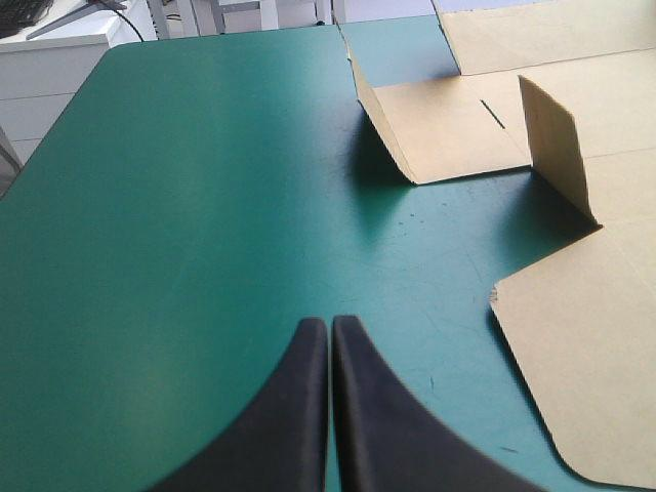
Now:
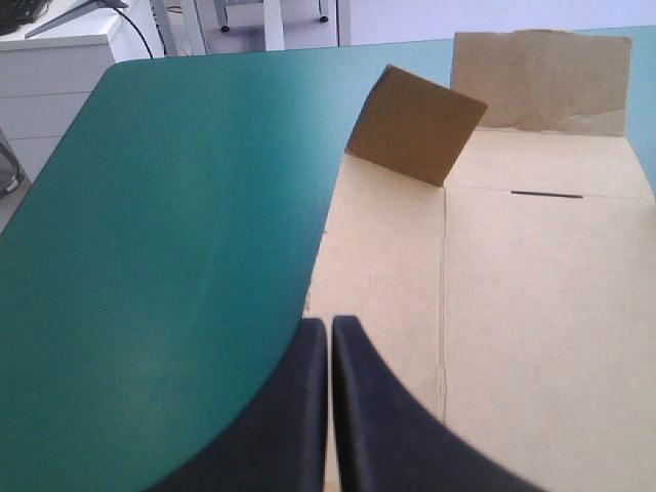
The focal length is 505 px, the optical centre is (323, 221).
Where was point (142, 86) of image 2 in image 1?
[141, 65]
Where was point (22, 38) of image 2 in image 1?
[23, 39]
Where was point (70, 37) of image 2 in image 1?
[70, 37]
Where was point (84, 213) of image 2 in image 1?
[85, 173]
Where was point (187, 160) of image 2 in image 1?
[185, 126]
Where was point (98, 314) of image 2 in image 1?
[100, 258]
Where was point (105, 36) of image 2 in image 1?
[104, 35]
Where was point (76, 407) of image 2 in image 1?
[79, 337]
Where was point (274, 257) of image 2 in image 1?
[270, 206]
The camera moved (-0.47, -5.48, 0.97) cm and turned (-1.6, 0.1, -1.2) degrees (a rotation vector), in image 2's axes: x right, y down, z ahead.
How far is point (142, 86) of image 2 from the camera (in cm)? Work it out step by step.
In image 1: (141, 65)
Lens distortion: small
Without the rotation = (141, 65) rotated by (1.6, -0.1, 1.2) degrees = (142, 45)
Disparity in y = 45 − 86 = -41 px
Pixels from centre = 45 − 221 = -176 px
Depth = (focal length × move down − pixels from centre × move ahead) ÷ disparity = (505 × (-5.48) − (-176) × 0.97) ÷ (-41) = (-2767.4 − (-170.72)) ÷ (-41) = -2596.68 ÷ (-41) = 63.3 cm
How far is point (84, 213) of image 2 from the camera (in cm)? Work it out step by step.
In image 1: (85, 173)
Lens distortion: small
Without the rotation = (85, 173) rotated by (1.6, -0.1, 1.2) degrees = (84, 154)
Disparity in y = 154 − 213 = -59 px
Pixels from centre = 154 − 221 = -67 px
Depth = (focal length × move down − pixels from centre × move ahead) ÷ disparity = (505 × (-5.48) − (-67) × 0.97) ÷ (-59) = (-2767.4 − (-64.99)) ÷ (-59) = -2702.41 ÷ (-59) = 45.8 cm
